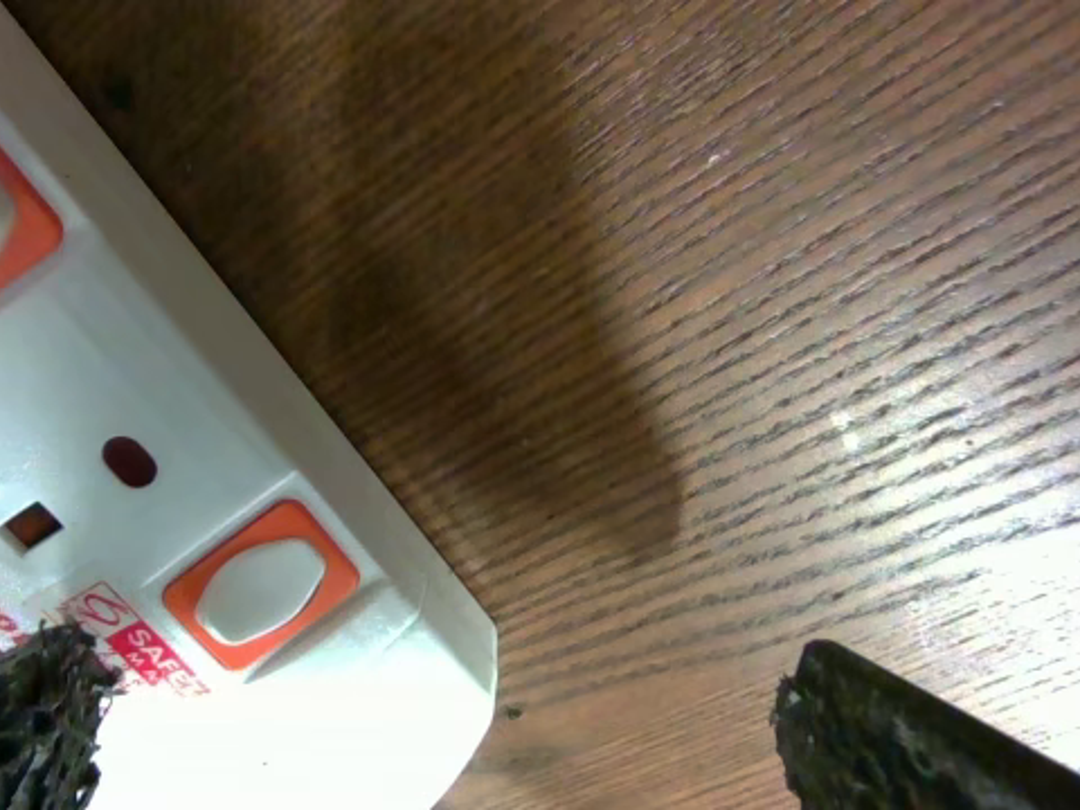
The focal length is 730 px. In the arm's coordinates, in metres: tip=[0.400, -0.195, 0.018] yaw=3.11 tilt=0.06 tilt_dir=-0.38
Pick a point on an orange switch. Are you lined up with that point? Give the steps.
Orange switch: pixel (257, 590)
Going straight down, the gripper lands at: (450, 630)
Gap right in the image ≈ -0.024 m
Gap up in the image ≈ 0.010 m
Image right, in the arm's axes = (cos(yaw), sin(yaw)) = (cos(3.11), sin(3.11)) = (-1.000, 0.032)
Image up, in the arm's axes = (-sin(yaw), cos(yaw)) = (-0.032, -1.000)
Move = gap right * image right + gap up * image up = -0.024 * (-1.000, 0.032) + 0.010 * (-0.032, -1.000) = (0.024, -0.011) m
Goal = tip + move = (0.400, -0.195) + (0.024, -0.011) = (0.424, -0.206) m
Length of the move = sqrt(0.024^2 + (-0.011)^2) = 0.026 m
Lined up (within 0.02 m)? 0.026 >= 0.02, so no
